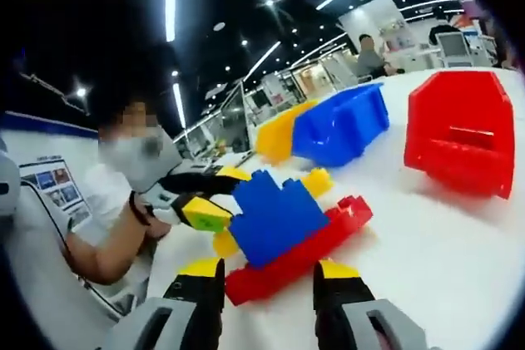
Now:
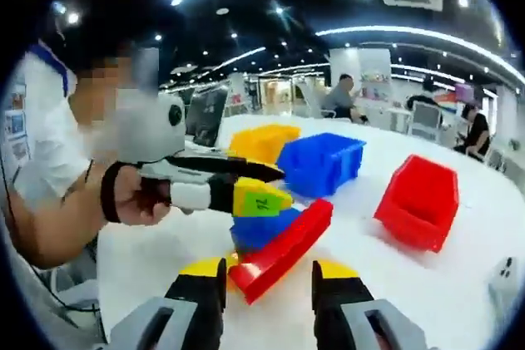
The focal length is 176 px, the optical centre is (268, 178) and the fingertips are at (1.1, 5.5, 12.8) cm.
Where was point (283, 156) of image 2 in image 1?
[296, 133]
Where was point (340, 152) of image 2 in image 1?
[347, 103]
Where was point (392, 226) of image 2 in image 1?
[433, 170]
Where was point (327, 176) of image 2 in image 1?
[346, 136]
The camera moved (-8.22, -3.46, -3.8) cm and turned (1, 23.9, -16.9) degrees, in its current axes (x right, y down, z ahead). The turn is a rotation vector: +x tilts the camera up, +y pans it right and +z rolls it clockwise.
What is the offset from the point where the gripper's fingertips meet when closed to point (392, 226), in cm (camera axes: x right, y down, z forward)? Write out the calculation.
Same point in image 1: (433, 170)
Lens distortion: noticeable, but triangulation still works here
Without the rotation = (433, 170) rotated by (-1, -23.9, 16.9) degrees = (326, 203)
Disparity in x = 326 - 392 = -66 px
Pixels from centre = 326 - 268 = 58 px
Depth = (focal length · move right - pixels from centre · move ahead) / disparity = (176 · (-8.22) - 58 · (-3.8)) / (-66) = (-1446.72 - (-220.4)) / (-66) = -1226.32 / (-66) = 18.6 cm
Right of the camera ≈ 16.6 cm
Down from the camera ≈ 6.4 cm
From the fingertips = (right, down, depth) - fingertips = (16.6, 6.4, 18.6) - (1.1, 5.5, 12.8) = (15.5, 0.9, 5.8) cm
If I closed now, would that point be between the fingertips? no
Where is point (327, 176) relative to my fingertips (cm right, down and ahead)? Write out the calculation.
Same point in image 1: (346, 136)
Lens distortion: small
Without the rotation = (346, 136) rotated by (-1, -23.9, 16.9) degrees = (276, 155)
Disparity in x = 276 - 327 = -51 px
Pixels from centre = 276 - 268 = 8 px
Depth = (focal length · move right - pixels from centre · move ahead) / disparity = (176 · (-8.22) - 8 · (-3.8)) / (-51) = (-1446.72 - (-30.4)) / (-51) = -1416.32 / (-51) = 27.8 cm
Right of the camera ≈ 9.7 cm
Down from the camera ≈ -0.4 cm
From the fingertips = (right, down, depth) - fingertips = (9.7, -0.4, 27.8) - (1.1, 5.5, 12.8) = (8.6, -5.9, 15.0) cm
If I closed now, would that point be between the fingertips? no
